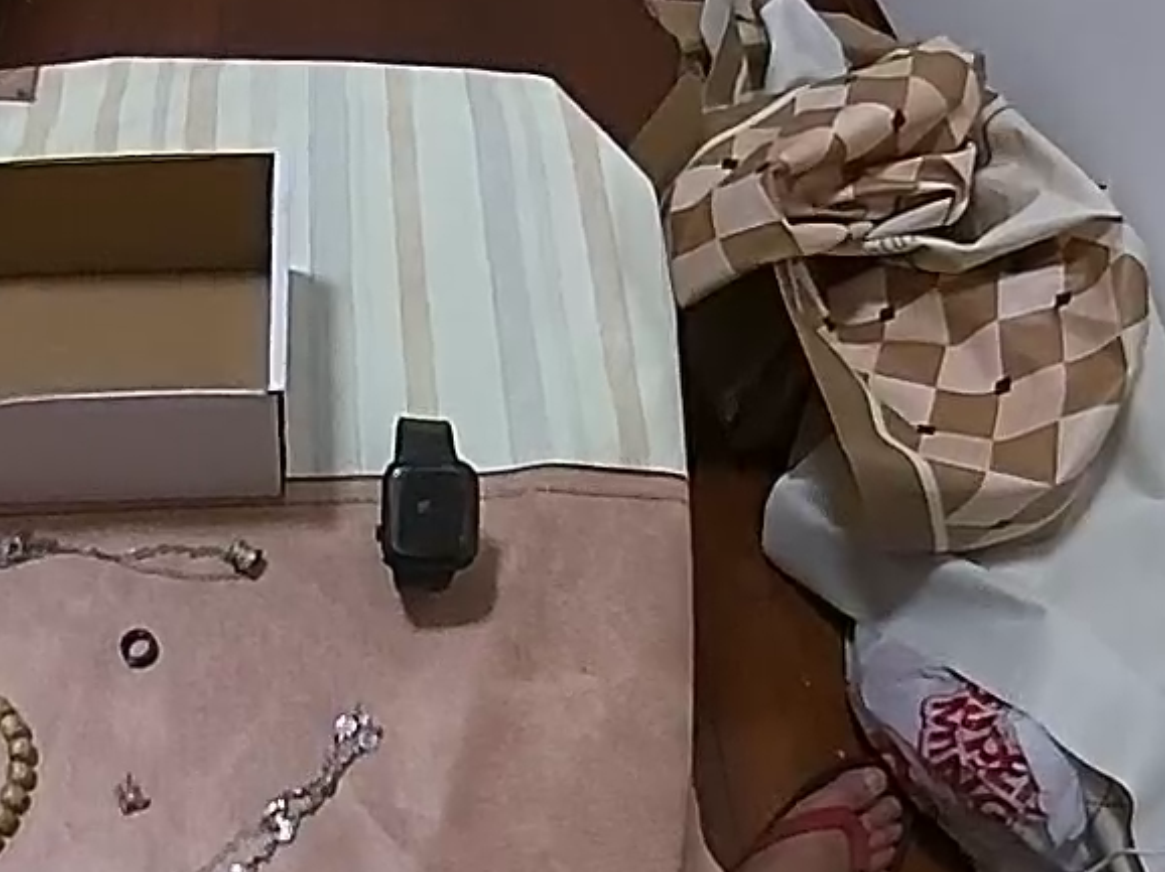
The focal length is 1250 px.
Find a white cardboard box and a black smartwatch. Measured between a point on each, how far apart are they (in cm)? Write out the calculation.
White cardboard box: pixel (29, 333), depth ~ 50.2 cm
Black smartwatch: pixel (432, 496), depth ~ 43.8 cm
Gap across the image ~ 19.5 cm
Depth gap = 50.2 - 43.8 = 6.4 cm
Straight-line distance = sqrt(gap across the image**2 + depth gap**2) = sqrt(19.5**2 + 6.4**2) = 20.5 cm
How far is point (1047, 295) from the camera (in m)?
0.847
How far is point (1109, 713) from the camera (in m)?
0.759
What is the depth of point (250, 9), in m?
1.286
